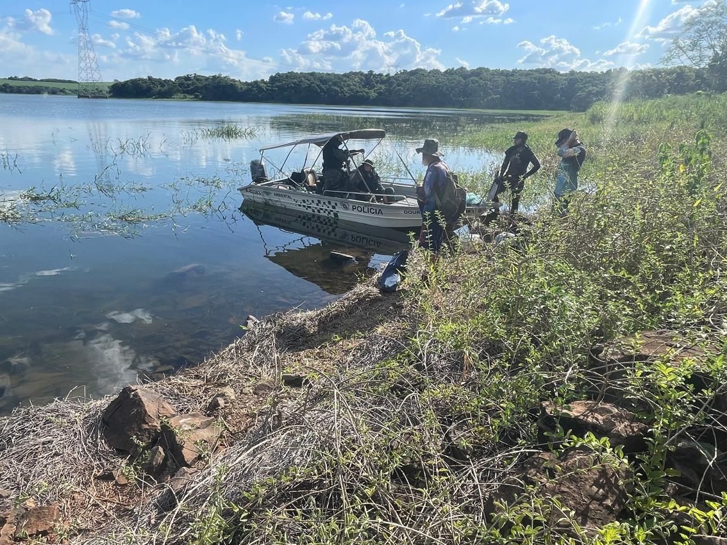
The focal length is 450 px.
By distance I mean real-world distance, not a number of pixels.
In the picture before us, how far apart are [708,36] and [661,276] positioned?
23.9 meters

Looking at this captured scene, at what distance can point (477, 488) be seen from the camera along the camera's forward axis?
2461 millimetres

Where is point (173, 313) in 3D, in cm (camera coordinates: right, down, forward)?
(-337, 73, 778)

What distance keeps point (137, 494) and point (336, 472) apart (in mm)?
2088

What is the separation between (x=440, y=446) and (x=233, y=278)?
7686 mm

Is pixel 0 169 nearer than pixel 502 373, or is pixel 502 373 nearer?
pixel 502 373

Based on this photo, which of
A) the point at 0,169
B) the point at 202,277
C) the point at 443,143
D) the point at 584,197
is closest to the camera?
the point at 584,197

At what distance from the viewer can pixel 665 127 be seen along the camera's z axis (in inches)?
657

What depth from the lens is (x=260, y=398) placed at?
4.61 meters

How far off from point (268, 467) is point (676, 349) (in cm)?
254

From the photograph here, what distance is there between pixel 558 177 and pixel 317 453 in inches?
300

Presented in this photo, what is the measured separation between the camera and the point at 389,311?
642 cm

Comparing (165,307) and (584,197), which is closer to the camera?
(584,197)

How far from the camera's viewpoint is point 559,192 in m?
8.16

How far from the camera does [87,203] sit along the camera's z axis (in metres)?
14.6

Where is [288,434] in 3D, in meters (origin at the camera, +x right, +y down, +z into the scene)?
(-0.53, 1.15, 3.11)

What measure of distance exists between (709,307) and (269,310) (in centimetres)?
658

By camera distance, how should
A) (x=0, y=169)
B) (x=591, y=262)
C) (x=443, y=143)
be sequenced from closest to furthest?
(x=591, y=262)
(x=0, y=169)
(x=443, y=143)

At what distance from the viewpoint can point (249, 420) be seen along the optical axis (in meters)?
4.20

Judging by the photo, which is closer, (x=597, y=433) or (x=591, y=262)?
(x=597, y=433)

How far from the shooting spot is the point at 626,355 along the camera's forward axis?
2818mm

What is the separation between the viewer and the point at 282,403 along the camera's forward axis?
12.5ft

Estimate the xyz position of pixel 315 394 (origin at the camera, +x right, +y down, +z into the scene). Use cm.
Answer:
(-41, 102, 368)
